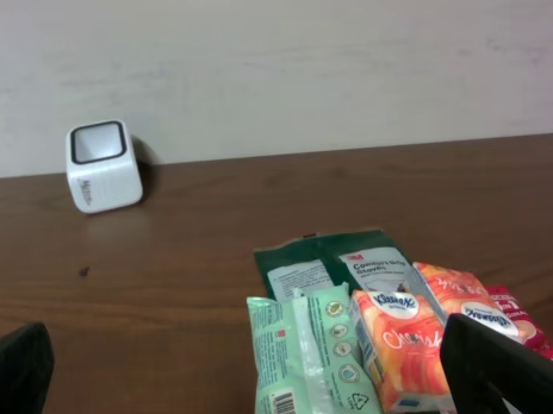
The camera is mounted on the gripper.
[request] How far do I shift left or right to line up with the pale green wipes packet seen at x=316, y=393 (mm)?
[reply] right: 46 mm
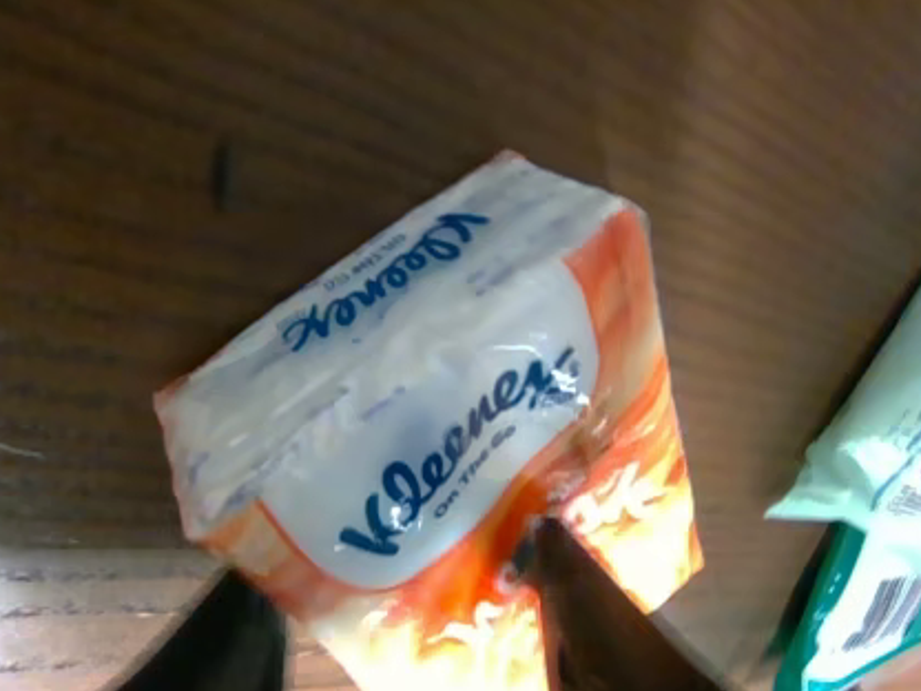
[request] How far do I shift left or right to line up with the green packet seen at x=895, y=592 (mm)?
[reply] right: 147 mm
